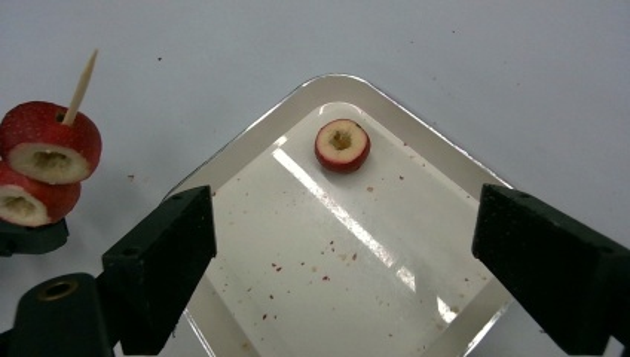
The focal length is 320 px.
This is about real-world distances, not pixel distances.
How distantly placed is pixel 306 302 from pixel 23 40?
0.34 meters

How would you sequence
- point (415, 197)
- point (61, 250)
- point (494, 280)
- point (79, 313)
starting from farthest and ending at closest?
point (61, 250) > point (415, 197) > point (494, 280) > point (79, 313)

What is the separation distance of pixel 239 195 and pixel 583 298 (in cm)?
15.7

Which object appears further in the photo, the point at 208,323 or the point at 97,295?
the point at 208,323

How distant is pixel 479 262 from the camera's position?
152mm

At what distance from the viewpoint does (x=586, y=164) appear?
0.543 feet

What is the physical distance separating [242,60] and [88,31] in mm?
158

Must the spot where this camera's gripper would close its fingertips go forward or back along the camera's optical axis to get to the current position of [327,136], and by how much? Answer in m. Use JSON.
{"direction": "forward", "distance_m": 0.060}

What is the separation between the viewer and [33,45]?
0.937ft

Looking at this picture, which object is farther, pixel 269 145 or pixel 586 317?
pixel 269 145

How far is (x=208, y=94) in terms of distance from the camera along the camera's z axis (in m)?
0.23

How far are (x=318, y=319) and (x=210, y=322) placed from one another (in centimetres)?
5.2

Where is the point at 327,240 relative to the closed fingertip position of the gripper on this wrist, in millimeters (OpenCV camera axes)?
(-2, 25, 55)

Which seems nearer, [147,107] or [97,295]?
[97,295]

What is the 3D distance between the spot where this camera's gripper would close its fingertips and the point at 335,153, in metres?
0.06

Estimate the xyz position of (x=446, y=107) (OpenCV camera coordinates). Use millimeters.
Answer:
(79, -42, 192)

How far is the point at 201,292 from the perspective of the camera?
16.4 cm

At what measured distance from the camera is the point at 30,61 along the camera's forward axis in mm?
276

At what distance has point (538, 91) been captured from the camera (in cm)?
18.7

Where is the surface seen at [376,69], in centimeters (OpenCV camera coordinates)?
(4.1, -7.2, 21.2)

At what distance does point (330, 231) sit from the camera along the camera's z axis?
0.553 ft

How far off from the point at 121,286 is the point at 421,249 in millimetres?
132

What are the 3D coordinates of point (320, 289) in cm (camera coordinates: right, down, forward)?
(0.3, 5.4, 15.8)

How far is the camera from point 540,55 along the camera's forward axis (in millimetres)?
197

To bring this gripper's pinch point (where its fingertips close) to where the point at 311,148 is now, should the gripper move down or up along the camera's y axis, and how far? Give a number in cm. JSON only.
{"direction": "up", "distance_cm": 2.4}

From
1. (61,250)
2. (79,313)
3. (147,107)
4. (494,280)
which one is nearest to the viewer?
(79,313)

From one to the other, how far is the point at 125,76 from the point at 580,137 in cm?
30.4
